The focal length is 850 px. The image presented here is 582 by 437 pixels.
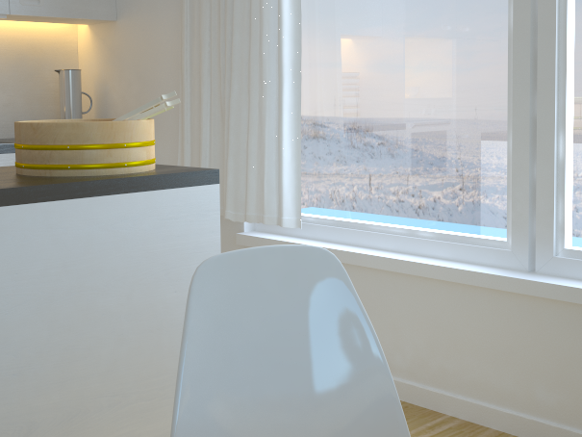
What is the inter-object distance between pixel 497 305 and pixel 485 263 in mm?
163

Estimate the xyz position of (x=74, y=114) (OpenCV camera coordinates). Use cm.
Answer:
(-113, -54, 437)

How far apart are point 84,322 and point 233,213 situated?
163 cm

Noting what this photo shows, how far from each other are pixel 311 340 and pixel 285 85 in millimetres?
2145

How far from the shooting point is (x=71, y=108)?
4.36 metres

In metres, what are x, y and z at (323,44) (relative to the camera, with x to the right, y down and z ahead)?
(0.13, -0.71, 3.47)

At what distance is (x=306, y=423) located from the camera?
139 cm

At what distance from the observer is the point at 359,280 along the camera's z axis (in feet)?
11.0

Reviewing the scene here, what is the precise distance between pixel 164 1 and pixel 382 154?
1.44 m

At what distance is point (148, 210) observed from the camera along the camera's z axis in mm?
2146

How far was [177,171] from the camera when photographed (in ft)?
7.32

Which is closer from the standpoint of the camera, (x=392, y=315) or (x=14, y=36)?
(x=392, y=315)

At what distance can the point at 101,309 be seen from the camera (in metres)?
2.07

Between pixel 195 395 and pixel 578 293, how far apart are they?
5.64ft

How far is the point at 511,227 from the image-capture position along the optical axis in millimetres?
2951

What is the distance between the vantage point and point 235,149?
360 cm

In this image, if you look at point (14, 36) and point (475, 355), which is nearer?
point (475, 355)

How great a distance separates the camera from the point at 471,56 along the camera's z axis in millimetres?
2995

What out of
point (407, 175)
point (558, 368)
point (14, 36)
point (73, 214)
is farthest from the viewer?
point (14, 36)

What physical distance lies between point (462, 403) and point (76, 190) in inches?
67.2

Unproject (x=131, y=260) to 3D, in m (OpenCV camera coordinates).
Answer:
(-0.40, 0.10, 2.12)

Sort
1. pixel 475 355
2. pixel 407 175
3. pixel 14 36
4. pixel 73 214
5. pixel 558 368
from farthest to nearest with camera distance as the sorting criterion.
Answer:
pixel 14 36, pixel 407 175, pixel 475 355, pixel 558 368, pixel 73 214

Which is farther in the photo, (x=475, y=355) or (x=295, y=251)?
(x=475, y=355)
